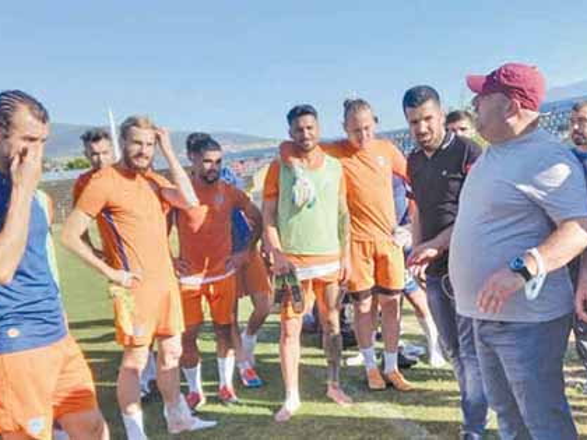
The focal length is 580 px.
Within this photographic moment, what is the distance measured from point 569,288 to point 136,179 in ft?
8.90

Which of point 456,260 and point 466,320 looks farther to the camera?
point 466,320

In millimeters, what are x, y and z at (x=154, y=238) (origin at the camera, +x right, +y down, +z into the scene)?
(-893, 118, 3876)

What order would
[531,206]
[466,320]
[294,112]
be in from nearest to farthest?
[531,206] → [466,320] → [294,112]

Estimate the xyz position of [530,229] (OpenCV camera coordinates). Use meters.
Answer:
(0.99, 0.04, 2.34)

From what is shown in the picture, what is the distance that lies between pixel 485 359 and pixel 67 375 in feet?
6.56

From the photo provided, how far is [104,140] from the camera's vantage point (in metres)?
4.94

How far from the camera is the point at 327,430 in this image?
4090mm

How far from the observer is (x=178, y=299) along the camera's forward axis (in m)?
3.95

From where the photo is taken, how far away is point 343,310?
645 centimetres

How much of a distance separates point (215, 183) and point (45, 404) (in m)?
2.46

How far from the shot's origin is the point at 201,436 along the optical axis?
425 cm

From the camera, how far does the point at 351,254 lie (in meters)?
4.68

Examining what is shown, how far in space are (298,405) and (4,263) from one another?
2644 millimetres

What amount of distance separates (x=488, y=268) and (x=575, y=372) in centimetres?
297

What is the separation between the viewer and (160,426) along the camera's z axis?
4.48 meters

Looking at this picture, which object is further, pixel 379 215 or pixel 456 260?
pixel 379 215

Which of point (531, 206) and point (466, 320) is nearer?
point (531, 206)

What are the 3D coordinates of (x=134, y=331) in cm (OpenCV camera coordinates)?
(-97, 69, 372)

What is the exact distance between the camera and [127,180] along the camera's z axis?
383 centimetres

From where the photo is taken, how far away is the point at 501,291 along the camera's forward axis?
2142mm

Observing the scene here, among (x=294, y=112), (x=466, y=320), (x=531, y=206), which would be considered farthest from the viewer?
(x=294, y=112)

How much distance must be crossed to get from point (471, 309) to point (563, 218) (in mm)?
595
